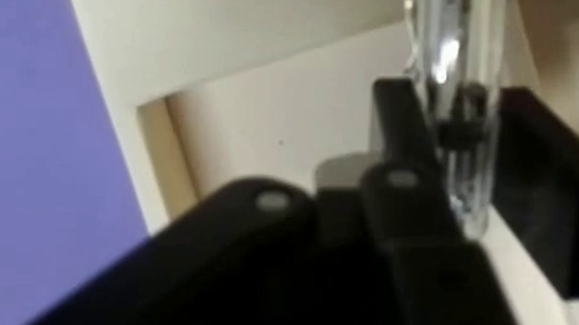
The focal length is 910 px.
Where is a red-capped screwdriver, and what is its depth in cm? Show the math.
Pixel: (464, 0)
Endpoints: (409, 35), (504, 41)
Size in the image = sqrt((504 - 409)^2 + (41 - 35)^2) = 95 px
Real size: about 1.6 cm
Depth = focal length * real size / size in the image = 910 * 1.6 / 95 = 15.3 cm
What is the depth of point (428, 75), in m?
0.160
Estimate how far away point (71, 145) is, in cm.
23.1
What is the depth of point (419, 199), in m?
0.123
